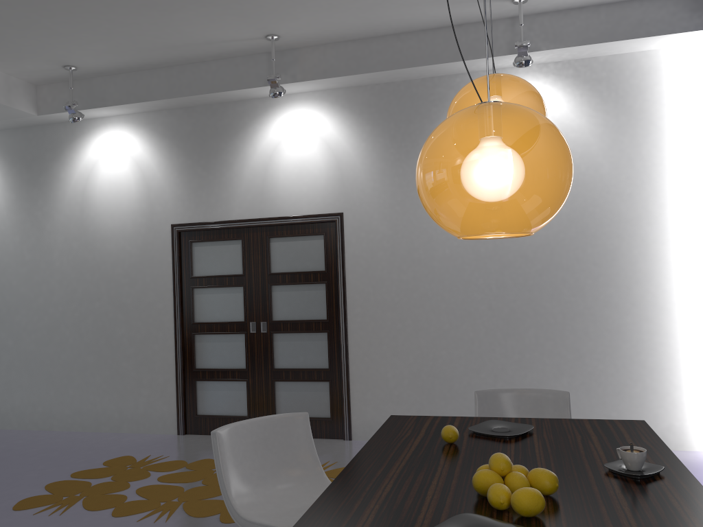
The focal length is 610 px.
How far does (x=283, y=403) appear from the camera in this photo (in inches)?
224

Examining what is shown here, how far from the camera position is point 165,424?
19.6ft

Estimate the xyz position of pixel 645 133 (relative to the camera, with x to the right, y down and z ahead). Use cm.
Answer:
(237, -105, 490)

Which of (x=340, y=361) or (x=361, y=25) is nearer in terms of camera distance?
(x=361, y=25)

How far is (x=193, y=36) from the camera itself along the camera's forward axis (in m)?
5.03

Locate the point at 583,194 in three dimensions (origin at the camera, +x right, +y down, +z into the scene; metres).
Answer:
(1.91, -0.57, 5.01)

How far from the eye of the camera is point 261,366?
575 centimetres

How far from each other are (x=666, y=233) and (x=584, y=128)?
1066 mm

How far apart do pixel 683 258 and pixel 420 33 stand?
2790 mm

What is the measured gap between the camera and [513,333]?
16.8 ft

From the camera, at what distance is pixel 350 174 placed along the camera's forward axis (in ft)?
18.1

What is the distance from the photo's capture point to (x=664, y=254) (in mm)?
4844

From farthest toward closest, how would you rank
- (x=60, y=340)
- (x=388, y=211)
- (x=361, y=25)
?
(x=60, y=340) > (x=388, y=211) > (x=361, y=25)

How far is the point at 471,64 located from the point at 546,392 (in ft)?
9.67

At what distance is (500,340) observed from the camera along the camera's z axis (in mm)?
5162

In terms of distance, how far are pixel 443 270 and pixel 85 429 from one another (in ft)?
13.0

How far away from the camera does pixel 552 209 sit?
1.32 m

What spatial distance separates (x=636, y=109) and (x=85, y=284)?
540 cm

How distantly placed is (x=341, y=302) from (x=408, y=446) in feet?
10.4

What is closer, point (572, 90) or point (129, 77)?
point (572, 90)

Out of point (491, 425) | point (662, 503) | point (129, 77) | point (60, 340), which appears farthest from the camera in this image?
point (60, 340)

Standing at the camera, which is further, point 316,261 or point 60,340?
point 60,340

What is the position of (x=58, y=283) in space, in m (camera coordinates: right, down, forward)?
(-3.04, 0.20, 6.33)
